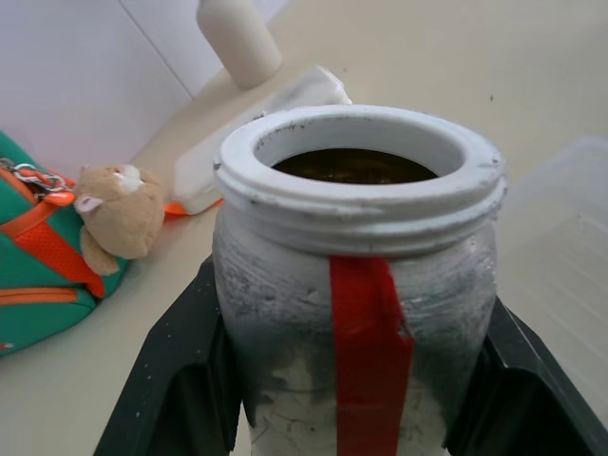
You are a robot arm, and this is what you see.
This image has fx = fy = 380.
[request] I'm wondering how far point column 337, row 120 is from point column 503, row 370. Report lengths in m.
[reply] 0.049 meters
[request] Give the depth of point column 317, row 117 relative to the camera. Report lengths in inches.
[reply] 2.6 inches
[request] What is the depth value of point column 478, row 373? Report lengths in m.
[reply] 0.061 meters
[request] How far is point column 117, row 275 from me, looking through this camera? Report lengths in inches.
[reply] 14.6 inches
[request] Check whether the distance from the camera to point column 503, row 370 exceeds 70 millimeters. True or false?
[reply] false
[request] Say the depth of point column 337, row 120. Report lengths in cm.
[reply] 6.6 centimeters
